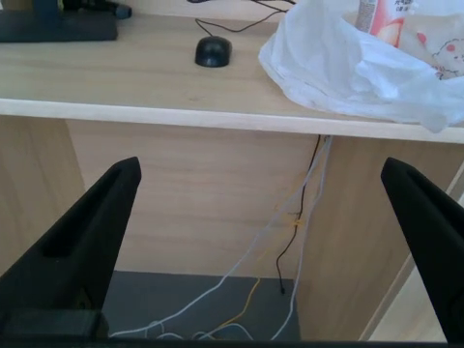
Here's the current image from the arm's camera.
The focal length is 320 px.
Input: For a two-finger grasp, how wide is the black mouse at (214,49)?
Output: 4.8 cm
